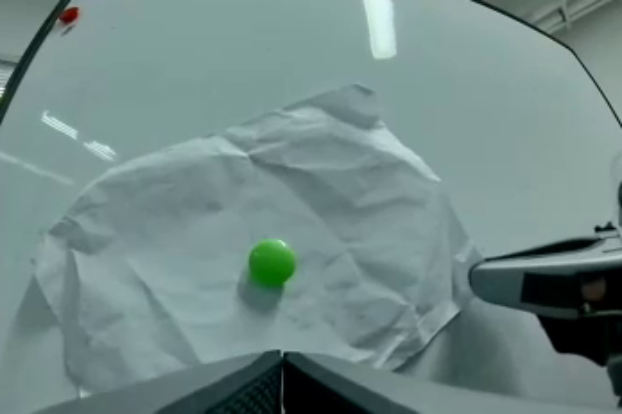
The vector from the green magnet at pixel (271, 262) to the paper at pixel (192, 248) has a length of 53mm.
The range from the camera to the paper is 172mm.
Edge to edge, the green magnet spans 29mm.
